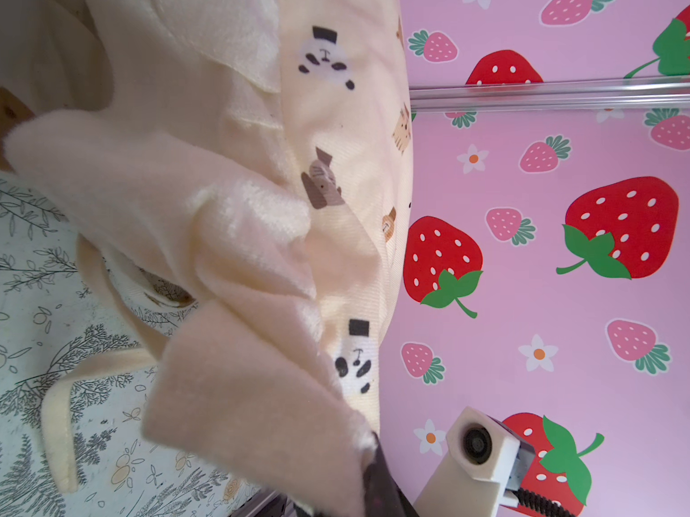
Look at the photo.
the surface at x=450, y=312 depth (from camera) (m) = 0.598
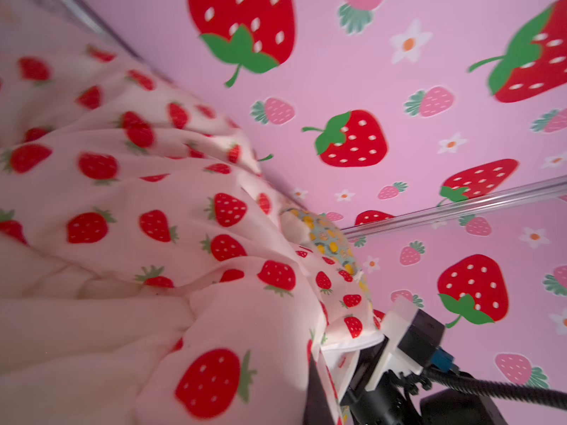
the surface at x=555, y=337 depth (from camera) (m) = 0.518
